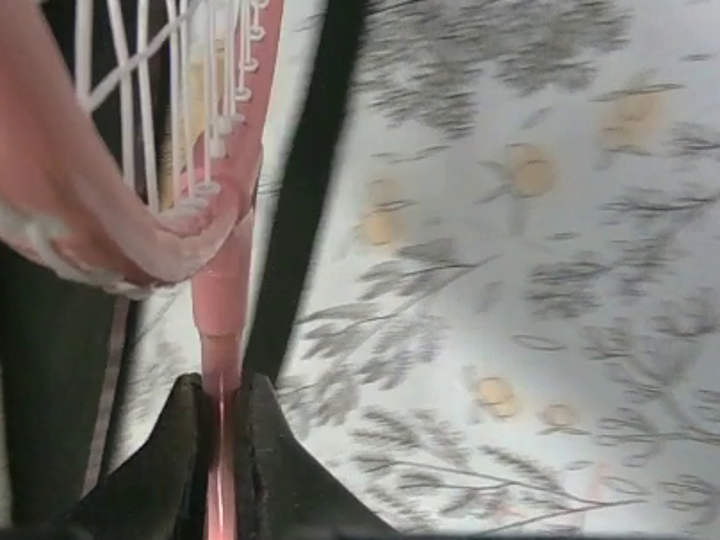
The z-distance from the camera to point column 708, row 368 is 21.3 centimetres.
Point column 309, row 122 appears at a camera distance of 24.1 centimetres.
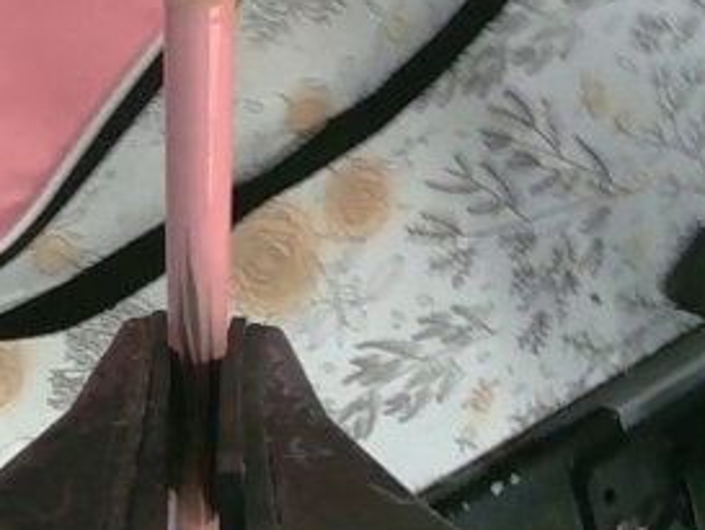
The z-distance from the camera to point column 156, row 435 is 10.2 centimetres.
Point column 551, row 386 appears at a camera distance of 46.4 centimetres.
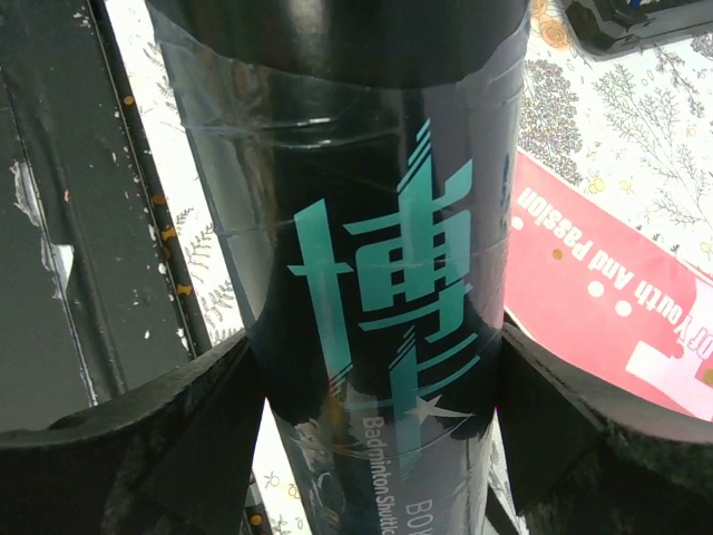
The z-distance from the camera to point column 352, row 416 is 10.6 centimetres.
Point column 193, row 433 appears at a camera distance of 9.2 centimetres.
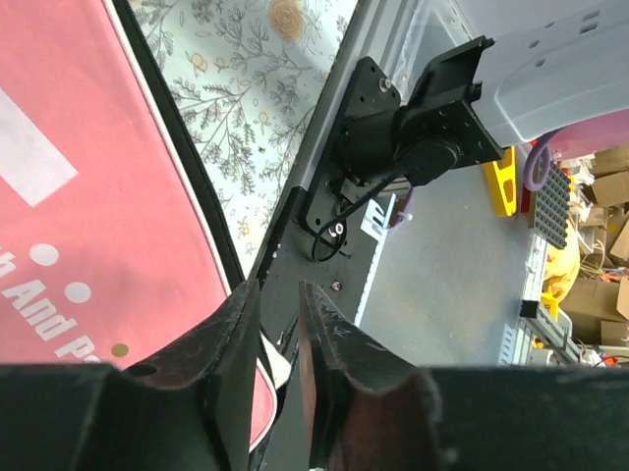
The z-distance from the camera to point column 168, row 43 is 29.3 centimetres.
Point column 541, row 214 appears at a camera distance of 67.3 centimetres.
